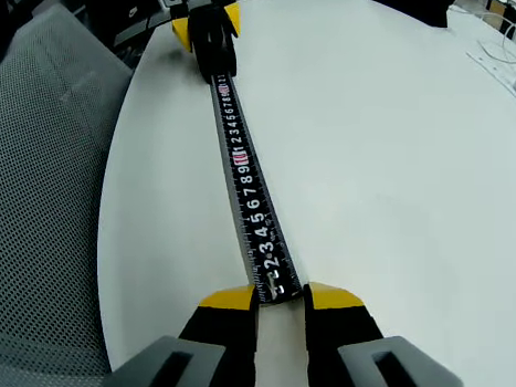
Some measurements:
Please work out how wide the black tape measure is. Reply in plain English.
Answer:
I'd put it at 2.4 cm.
